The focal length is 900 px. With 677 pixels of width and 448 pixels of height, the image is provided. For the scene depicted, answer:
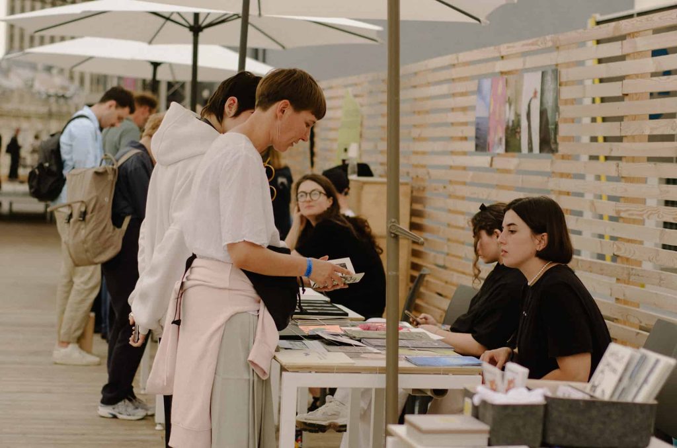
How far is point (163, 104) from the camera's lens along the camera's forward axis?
842 inches

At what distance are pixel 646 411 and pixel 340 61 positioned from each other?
9.95m

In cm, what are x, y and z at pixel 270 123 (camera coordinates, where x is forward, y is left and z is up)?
(280, 21, 31)

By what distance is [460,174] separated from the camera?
6965mm

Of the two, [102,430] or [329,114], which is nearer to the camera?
[102,430]

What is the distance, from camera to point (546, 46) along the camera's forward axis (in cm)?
559

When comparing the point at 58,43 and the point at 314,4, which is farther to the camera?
the point at 58,43

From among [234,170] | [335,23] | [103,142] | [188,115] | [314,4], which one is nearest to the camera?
[234,170]

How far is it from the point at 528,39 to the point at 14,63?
63.2 ft

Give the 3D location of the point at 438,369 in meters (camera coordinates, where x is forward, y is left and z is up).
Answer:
(2.97, -0.33, -0.48)

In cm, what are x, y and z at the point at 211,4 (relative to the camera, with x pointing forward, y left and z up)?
(498, 70, 121)

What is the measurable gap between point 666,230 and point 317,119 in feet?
7.08

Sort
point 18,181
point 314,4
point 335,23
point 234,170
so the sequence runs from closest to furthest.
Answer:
point 234,170 < point 314,4 < point 335,23 < point 18,181

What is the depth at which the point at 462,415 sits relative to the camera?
2238 millimetres

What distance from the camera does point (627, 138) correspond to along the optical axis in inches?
183

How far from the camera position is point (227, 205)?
2662mm

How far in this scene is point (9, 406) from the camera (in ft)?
17.9

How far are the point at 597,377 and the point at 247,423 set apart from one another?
1108 millimetres

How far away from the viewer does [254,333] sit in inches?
111

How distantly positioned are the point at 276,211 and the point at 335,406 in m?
3.59

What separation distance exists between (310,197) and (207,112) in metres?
1.78

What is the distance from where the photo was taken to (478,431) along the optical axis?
2.08m

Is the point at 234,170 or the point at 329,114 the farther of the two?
the point at 329,114
